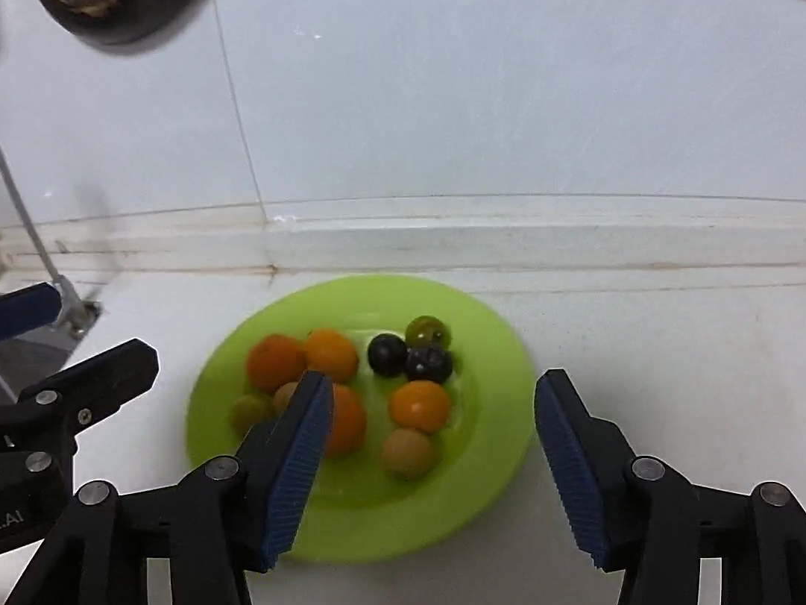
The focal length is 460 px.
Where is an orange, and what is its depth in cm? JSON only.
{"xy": [420, 403], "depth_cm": 24.2}
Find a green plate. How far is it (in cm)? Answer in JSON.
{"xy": [362, 515], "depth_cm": 20.4}
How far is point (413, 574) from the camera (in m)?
0.186
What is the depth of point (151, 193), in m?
0.385
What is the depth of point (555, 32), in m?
0.279
